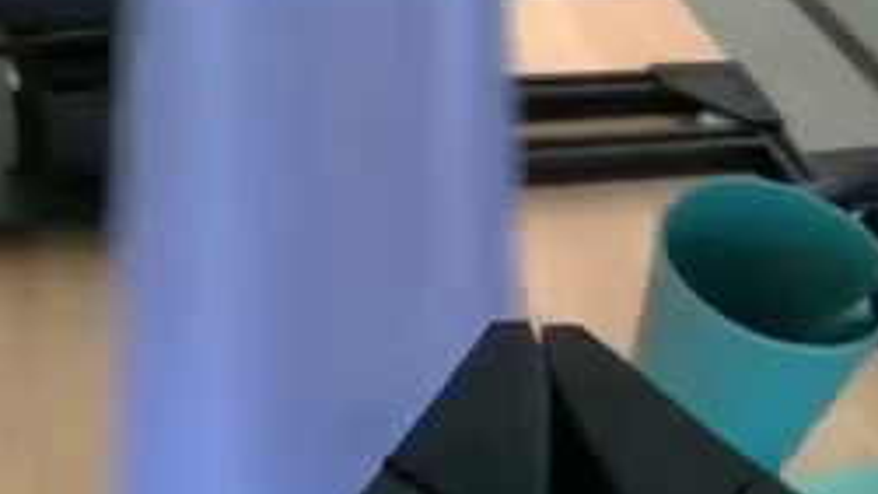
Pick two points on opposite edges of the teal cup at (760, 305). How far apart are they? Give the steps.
Real size ≈ 8.2 cm
Opposite edges: (662, 228), (851, 378)
Size in pixels = sqrt((851 - 662)^2 + (378 - 228)^2) = 241 px
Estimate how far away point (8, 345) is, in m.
0.474
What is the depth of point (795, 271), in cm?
42.7
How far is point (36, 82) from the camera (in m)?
0.492
